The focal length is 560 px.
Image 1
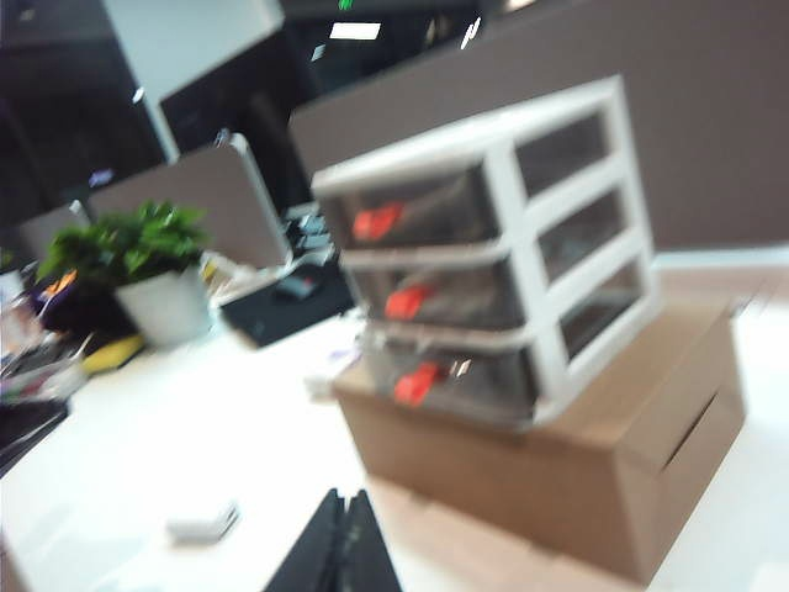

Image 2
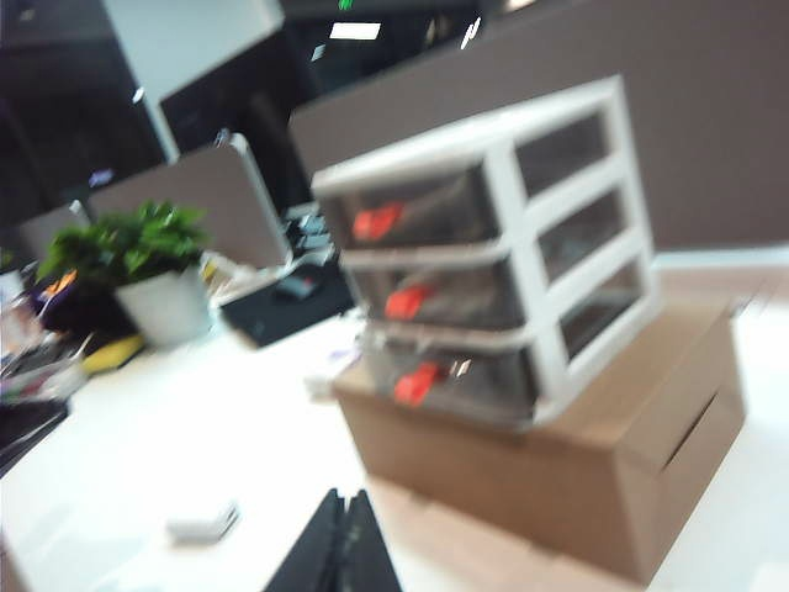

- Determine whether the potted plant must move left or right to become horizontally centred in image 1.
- right
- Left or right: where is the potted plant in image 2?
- left
